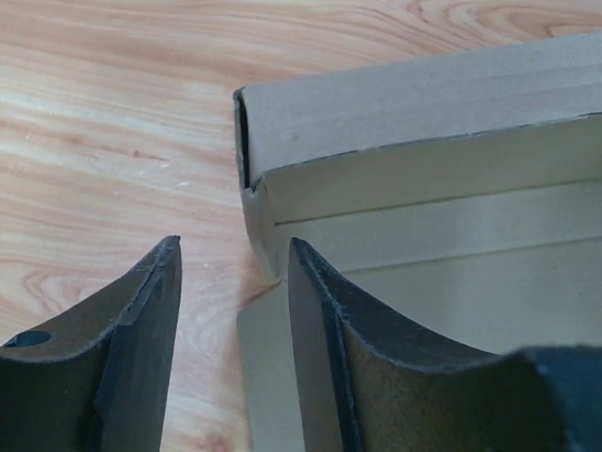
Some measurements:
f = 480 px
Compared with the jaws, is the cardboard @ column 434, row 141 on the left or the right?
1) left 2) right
2)
